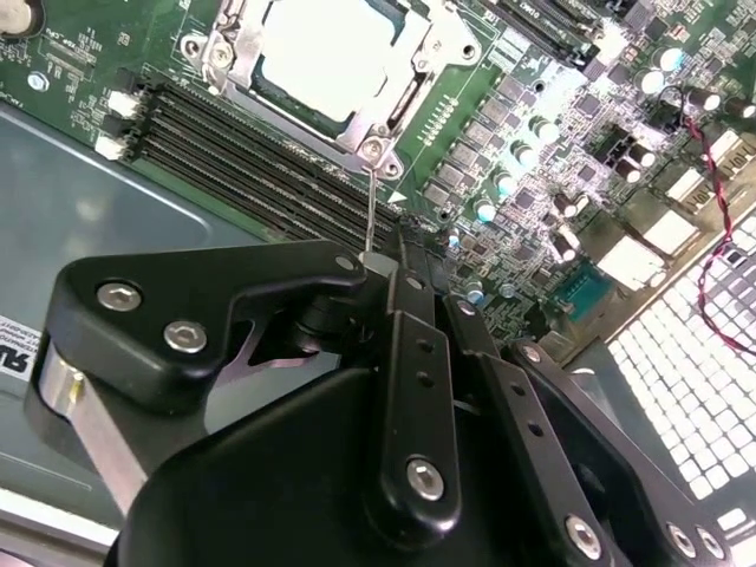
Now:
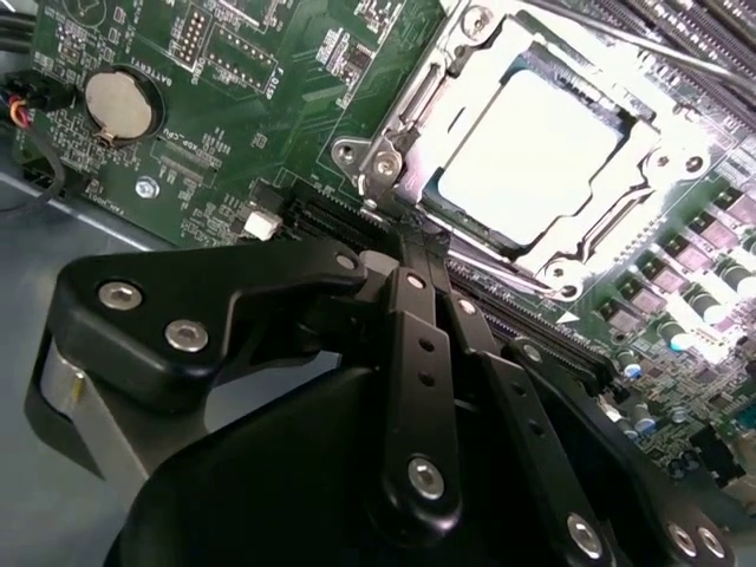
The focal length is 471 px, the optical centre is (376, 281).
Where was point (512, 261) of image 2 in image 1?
[334, 139]
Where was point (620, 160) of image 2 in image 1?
[402, 45]
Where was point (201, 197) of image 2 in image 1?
[84, 91]
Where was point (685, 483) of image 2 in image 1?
hidden
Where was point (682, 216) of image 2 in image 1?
[471, 101]
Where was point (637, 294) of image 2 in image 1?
[442, 169]
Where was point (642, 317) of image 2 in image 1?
[451, 191]
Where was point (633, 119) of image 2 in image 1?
[405, 9]
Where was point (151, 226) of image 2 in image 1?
[47, 117]
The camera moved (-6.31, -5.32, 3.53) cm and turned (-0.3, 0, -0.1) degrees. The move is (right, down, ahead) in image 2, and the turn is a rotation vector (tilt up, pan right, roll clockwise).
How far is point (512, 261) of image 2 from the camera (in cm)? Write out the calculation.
Same point in image 1: (334, 139)
Lens distortion: small
With the camera's turn undone = (334, 139) rotated by (0.3, 0, 0.1) degrees = (334, 136)
Parallax in x = 334 - 512 = -178 px
Pixels from centre = 334 - 376 = -42 px
Depth = (focal length * move right - pixels from centre * move ahead) / parallax = (471 * (-6.31) - (-42) * 3.53) / (-178) = (-2972.01 - (-148.26)) / (-178) = -2823.75 / (-178) = 15.9 cm
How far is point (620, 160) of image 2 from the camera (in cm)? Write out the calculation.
Same point in image 1: (402, 45)
Lens distortion: small
With the camera's turn undone = (402, 45) rotated by (0.3, 0, 0.1) degrees = (402, 42)
Parallax in x = 402 - 620 = -218 px
Pixels from centre = 402 - 376 = 26 px
Depth = (focal length * move right - pixels from centre * move ahead) / parallax = (471 * (-6.31) - 26 * 3.53) / (-218) = (-2972.01 - 91.78) / (-218) = -3063.79 / (-218) = 14.1 cm
